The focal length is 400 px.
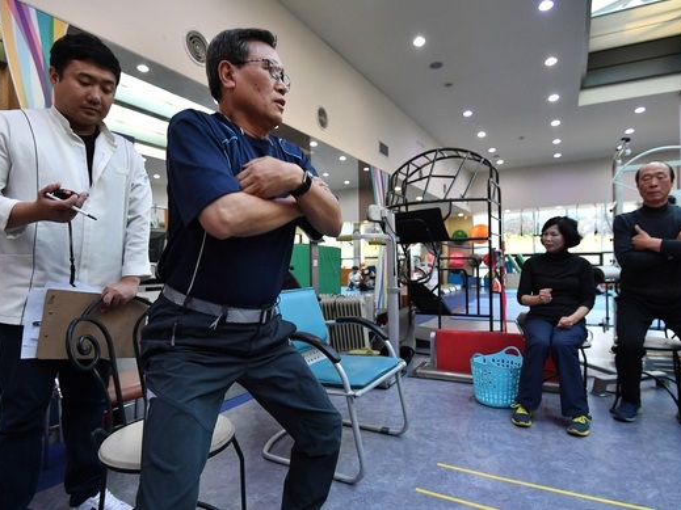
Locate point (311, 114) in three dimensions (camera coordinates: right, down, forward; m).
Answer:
(-0.37, -1.77, 5.01)

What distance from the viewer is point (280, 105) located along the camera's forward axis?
101 centimetres

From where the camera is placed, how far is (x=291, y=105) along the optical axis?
4598 mm

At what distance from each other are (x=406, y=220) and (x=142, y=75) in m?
2.55

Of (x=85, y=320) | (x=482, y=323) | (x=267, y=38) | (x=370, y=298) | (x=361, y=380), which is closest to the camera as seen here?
(x=267, y=38)

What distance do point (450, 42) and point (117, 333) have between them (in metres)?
5.91

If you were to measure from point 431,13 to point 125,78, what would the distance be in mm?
3695

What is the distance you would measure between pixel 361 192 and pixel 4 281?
20.7 ft

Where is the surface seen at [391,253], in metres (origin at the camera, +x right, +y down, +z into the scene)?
(0.40, -0.01, 3.16)

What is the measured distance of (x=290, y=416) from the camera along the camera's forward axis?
1.03m

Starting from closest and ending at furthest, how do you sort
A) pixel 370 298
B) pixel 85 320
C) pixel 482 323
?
pixel 85 320 < pixel 370 298 < pixel 482 323

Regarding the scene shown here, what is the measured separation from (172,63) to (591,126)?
949 cm

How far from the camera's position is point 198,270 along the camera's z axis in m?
0.89

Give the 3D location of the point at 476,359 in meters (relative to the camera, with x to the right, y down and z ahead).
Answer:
(0.94, 0.72, 2.74)

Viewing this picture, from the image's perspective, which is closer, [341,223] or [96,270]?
[341,223]

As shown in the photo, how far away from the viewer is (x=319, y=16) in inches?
192

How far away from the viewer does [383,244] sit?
131 inches

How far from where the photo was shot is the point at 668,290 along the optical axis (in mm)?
2401

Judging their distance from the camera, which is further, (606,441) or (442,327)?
(442,327)

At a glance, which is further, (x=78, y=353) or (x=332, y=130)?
(x=332, y=130)

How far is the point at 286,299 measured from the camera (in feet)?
6.69

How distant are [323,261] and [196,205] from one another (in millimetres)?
3840

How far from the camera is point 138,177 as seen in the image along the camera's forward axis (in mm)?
1455
